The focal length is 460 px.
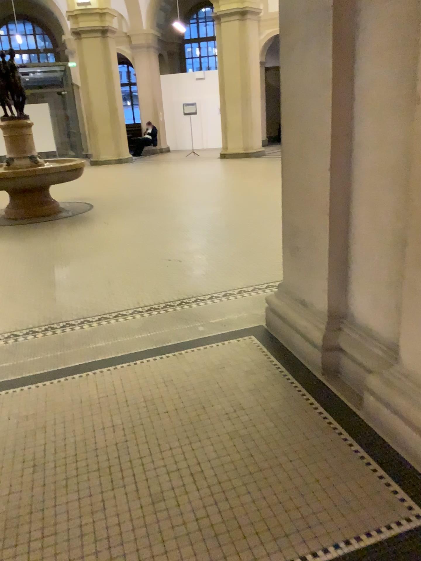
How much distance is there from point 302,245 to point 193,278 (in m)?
1.67

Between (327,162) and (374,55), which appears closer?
(374,55)

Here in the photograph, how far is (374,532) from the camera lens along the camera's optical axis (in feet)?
5.08

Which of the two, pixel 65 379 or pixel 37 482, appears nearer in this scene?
pixel 37 482

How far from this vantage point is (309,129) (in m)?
2.35

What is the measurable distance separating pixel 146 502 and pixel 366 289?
4.53ft

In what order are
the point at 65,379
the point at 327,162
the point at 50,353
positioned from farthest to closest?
the point at 50,353 → the point at 65,379 → the point at 327,162

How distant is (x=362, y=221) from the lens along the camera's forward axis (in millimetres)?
2238

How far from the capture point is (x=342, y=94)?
214 centimetres

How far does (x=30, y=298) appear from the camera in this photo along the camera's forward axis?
3.94 meters

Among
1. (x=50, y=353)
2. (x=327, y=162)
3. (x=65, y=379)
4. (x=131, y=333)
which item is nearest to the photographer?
(x=327, y=162)

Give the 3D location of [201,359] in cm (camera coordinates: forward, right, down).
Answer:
(276, -5, 51)

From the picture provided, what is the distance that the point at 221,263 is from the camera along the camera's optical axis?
447 centimetres

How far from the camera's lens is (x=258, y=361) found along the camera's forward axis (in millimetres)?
2693

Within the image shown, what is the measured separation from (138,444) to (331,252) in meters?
1.34

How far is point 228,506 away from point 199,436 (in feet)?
1.37

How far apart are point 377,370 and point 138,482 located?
1134mm

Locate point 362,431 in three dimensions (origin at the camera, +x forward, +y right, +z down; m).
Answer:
(2.02, 0.66, 0.68)

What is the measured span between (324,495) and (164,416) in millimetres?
839

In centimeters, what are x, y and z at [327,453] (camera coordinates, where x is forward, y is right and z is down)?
(192, 49, 74)

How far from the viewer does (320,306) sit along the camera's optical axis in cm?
257

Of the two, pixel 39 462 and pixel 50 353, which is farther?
pixel 50 353

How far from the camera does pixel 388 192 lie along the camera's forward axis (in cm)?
201
